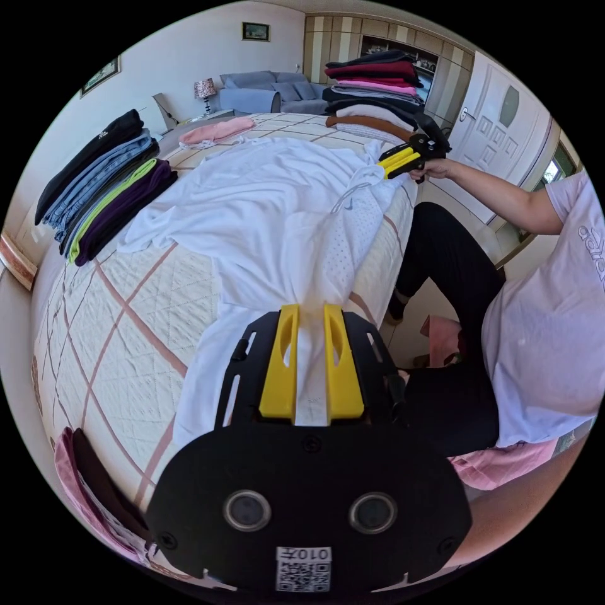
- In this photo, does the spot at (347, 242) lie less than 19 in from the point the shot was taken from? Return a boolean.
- True
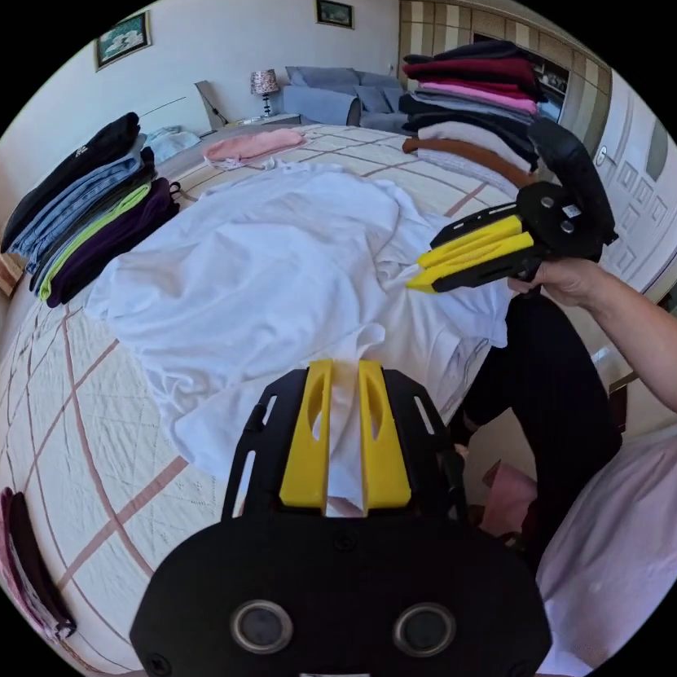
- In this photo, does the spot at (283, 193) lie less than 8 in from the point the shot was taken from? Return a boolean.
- False
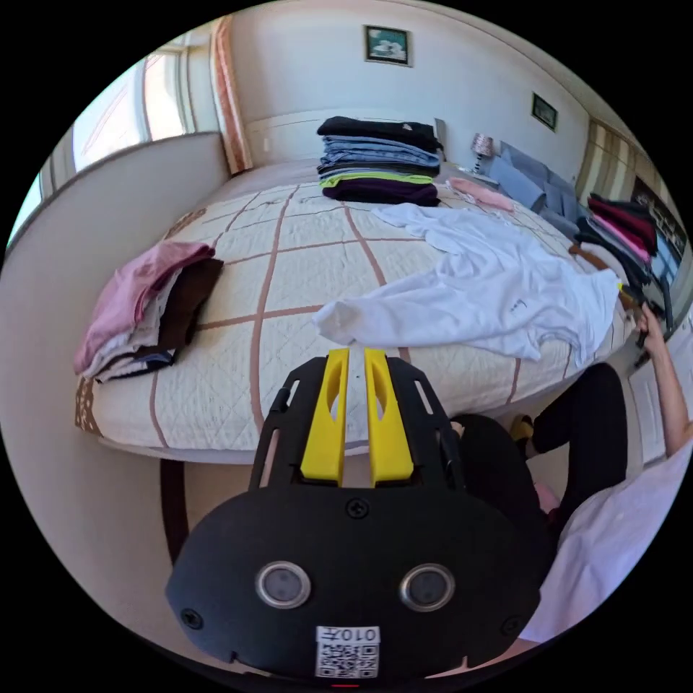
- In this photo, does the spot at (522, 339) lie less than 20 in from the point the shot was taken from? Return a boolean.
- True
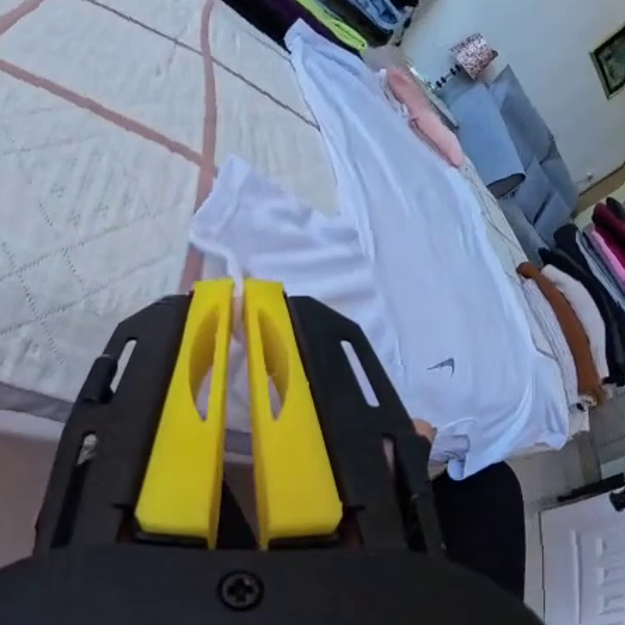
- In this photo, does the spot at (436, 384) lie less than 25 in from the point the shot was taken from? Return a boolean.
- True
